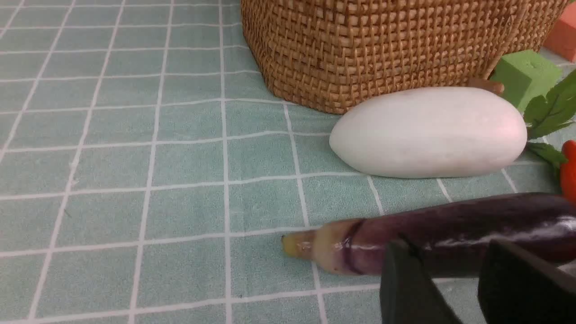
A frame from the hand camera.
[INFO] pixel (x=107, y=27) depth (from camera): 381 millimeters
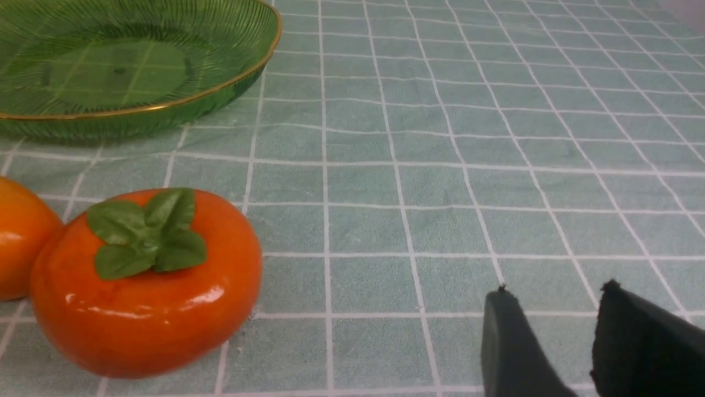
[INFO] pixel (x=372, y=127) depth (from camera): 371 millimeters
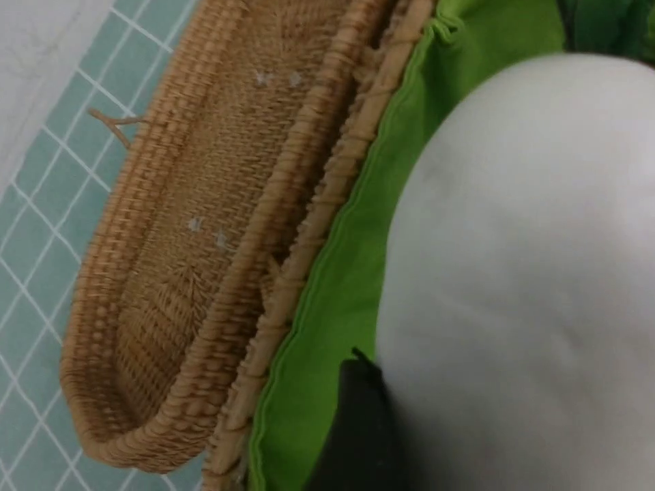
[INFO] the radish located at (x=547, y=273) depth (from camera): 88 millimeters
